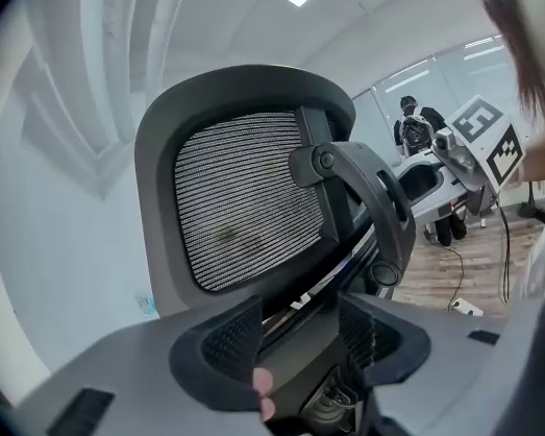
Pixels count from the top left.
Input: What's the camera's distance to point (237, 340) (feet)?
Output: Around 0.2 feet.
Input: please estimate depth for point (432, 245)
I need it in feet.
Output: Around 4.0 feet.
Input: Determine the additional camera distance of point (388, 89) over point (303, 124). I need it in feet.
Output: Around 4.5 feet.
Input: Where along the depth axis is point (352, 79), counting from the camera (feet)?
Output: Around 5.3 feet.
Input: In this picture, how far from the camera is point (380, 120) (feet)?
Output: Around 5.7 feet.
